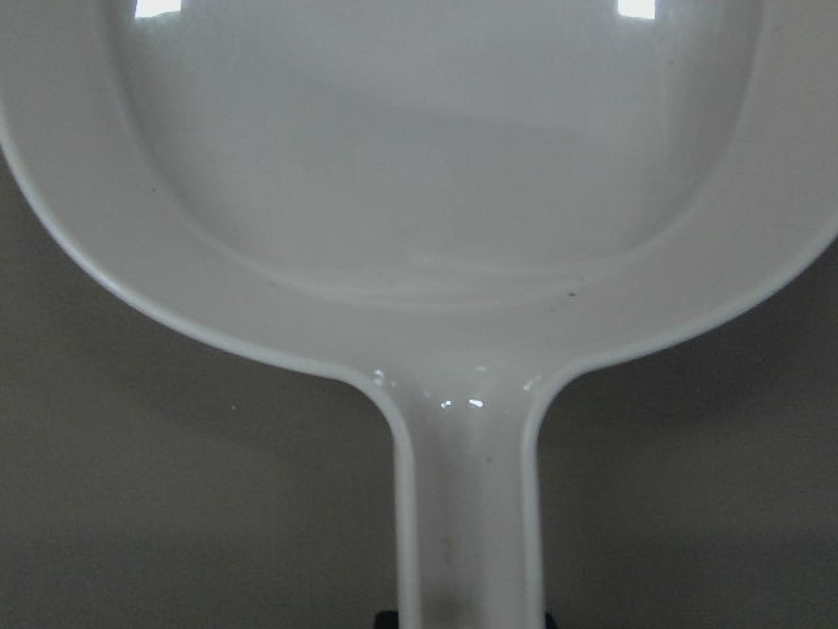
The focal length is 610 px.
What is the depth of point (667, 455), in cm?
20.8
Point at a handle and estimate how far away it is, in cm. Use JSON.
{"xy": [466, 485], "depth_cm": 16.3}
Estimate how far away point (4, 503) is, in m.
0.196
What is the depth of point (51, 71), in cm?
16.6
